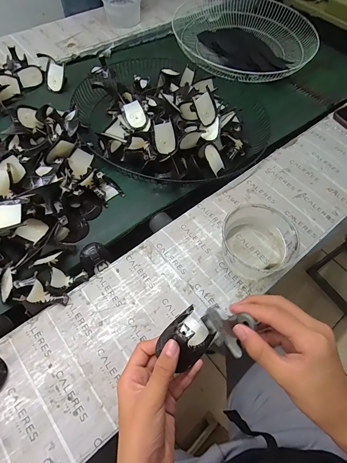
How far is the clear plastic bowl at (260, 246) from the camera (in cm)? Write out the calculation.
Edges: (222, 242), (299, 243)
Actual size ≈ 12.6 cm
Size in the image = √((299 - 222)² + (243 - 242)²) = 77 px
Focal length ≈ 280 px
Distance from the camera = focal length × actual size / size in the image = 280 × 12.6 / 77 = 45.8 cm
